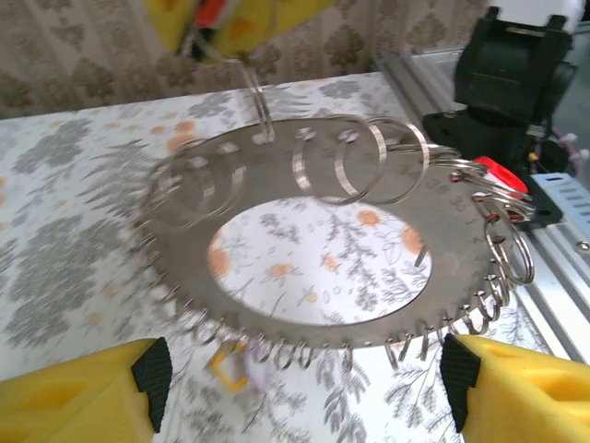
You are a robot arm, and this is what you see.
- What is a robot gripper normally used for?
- It is used for grasping and holding objects.
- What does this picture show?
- A flat grey metal ring with many small wire loops around its edge is held up over a floral-patterned surface, with yellow gripper fingers at the bottom corners and black equipment on the right.
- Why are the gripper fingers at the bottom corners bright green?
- They aren't green; they are yellow with black tips.
- quick one: wrist camera frame, up or down for the fingers to point at the point seen at (230, 365)
- down
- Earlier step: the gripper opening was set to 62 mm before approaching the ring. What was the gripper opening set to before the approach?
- 62 mm
- Does the end effector have to travel left to line up with the point seen at (230, 365)? Return a boolean.
- true
- How far from the camera would you say the point seen at (230, 365) is? Round it.
- 11 inches
